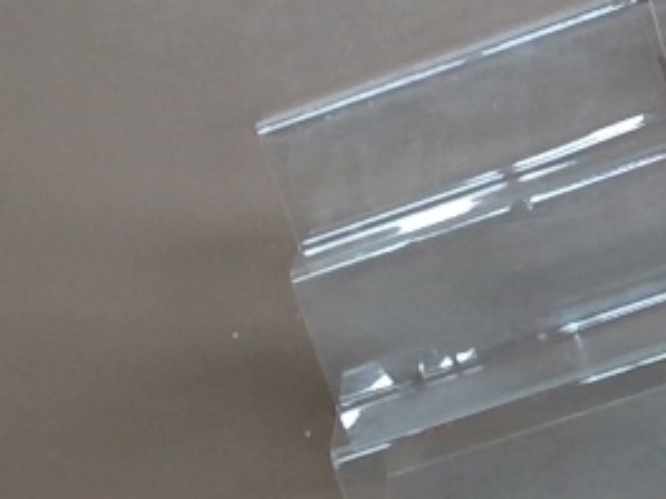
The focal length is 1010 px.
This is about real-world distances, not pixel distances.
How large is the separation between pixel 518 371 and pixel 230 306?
0.578 feet

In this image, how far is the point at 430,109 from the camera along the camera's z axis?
57.6 cm

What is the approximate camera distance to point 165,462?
2.092 ft

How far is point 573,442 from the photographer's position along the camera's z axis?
0.531 metres

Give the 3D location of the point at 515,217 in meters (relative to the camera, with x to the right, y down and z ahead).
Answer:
(0.107, -0.019, 0.584)

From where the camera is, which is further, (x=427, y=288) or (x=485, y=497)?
(x=427, y=288)

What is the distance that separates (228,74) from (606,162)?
22.6cm

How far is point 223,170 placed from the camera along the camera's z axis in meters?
0.596

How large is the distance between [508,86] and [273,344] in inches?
8.25

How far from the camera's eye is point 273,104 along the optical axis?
58.5 cm

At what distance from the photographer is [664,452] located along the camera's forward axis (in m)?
0.506

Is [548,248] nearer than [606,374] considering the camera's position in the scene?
No

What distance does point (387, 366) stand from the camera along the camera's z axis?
23.93 inches

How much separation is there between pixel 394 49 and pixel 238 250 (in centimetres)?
15.2

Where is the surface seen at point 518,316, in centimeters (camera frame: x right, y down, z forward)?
(11.1, 4.0, 59.9)

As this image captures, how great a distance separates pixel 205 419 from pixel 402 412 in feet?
0.428

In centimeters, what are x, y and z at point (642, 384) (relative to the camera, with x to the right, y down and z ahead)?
(16.4, 7.1, 52.9)

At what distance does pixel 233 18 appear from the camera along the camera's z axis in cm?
57.9

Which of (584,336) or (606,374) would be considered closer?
(606,374)

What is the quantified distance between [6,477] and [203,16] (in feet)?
1.034

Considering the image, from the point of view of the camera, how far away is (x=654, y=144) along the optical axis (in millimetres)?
567
